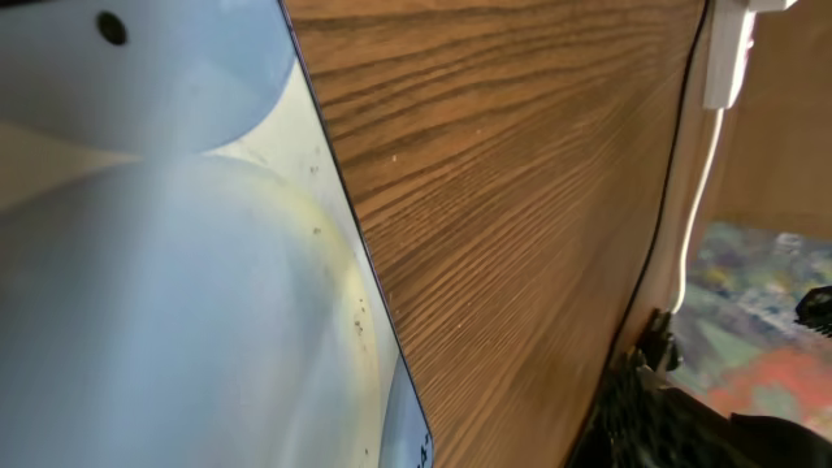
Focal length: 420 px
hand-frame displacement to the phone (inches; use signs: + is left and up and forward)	(1.4, 0.9, -0.6)
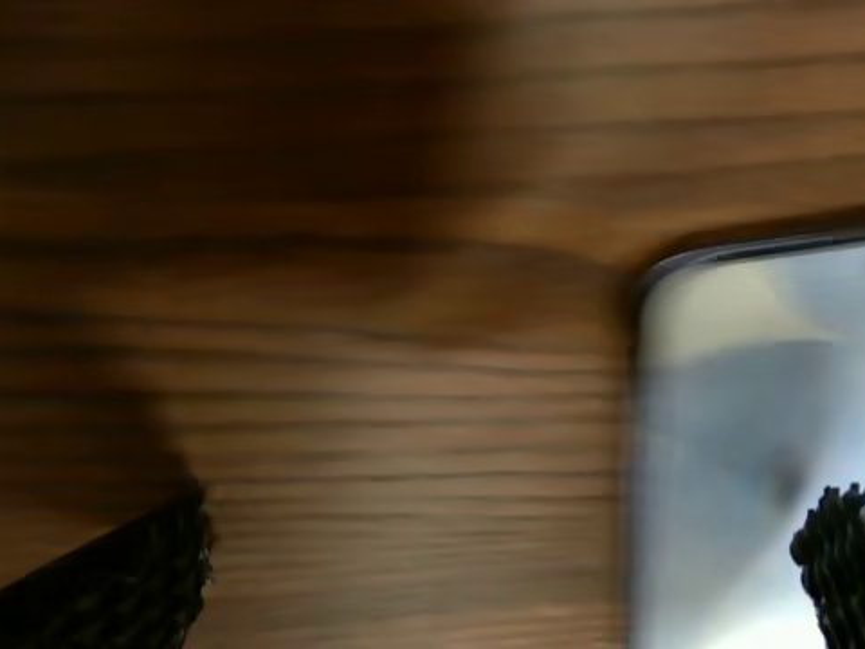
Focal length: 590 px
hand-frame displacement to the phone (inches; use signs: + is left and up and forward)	(-2.4, 1.0, 0.6)
